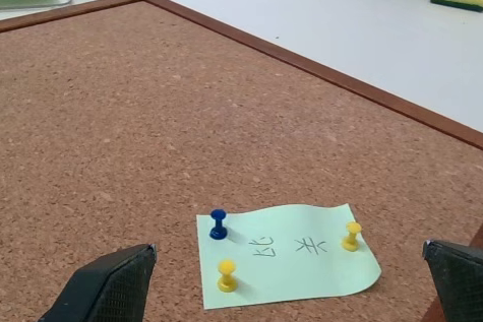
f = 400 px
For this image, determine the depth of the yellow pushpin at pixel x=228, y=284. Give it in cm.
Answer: In camera coordinates, the yellow pushpin at pixel x=228, y=284 has a depth of 15.8 centimeters.
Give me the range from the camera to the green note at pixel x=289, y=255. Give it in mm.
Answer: Relative to the camera, the green note at pixel x=289, y=255 sits at a depth of 172 millimeters.
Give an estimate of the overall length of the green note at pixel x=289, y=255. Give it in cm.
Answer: End to end, the green note at pixel x=289, y=255 spans about 7.5 centimeters.
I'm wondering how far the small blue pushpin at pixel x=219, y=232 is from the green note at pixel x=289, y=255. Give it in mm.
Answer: The green note at pixel x=289, y=255 and the small blue pushpin at pixel x=219, y=232 sit about 32 millimeters from each other.
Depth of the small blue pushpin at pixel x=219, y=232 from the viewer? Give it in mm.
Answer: The camera sees the small blue pushpin at pixel x=219, y=232 at a depth of 177 millimeters.
